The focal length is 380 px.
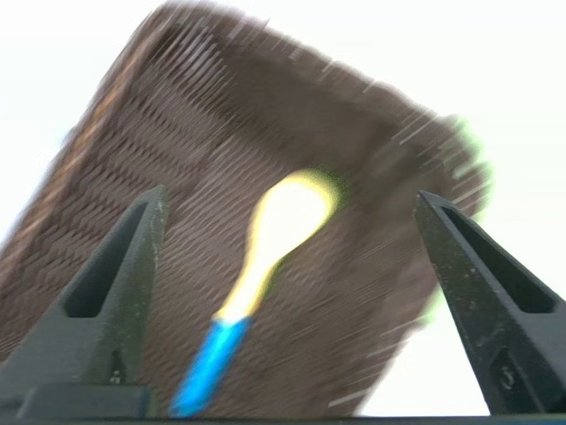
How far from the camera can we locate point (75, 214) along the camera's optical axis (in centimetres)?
21.9

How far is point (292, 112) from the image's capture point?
0.224 meters

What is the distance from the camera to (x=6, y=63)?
36.9cm

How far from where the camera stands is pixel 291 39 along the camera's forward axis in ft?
0.620

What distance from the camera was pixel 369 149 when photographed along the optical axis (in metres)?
0.215

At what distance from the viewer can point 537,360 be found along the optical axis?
0.230 ft

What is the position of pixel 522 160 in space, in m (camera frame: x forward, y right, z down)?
(0.254, 0.154, -0.034)

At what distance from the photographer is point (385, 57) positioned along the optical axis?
0.291m

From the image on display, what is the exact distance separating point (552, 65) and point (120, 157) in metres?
0.284

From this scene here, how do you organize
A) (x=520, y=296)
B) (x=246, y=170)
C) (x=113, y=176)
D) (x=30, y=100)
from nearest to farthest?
(x=520, y=296) < (x=113, y=176) < (x=246, y=170) < (x=30, y=100)

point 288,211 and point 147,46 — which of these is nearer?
point 147,46

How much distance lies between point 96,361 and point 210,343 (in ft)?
0.701

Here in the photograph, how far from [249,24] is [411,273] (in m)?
0.147

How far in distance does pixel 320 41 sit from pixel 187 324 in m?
0.243

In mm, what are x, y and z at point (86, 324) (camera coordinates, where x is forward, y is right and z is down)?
(70, -38, 21)

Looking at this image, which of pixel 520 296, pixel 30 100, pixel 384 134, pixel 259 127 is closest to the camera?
pixel 520 296

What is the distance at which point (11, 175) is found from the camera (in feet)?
1.129

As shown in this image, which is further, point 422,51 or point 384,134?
point 422,51

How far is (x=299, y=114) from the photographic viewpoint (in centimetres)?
22.2

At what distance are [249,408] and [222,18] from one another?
0.796 feet

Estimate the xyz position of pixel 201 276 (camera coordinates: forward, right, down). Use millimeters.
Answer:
(281, -61, 48)

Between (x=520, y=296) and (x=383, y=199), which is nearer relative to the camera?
(x=520, y=296)

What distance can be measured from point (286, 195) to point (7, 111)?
30.2 centimetres
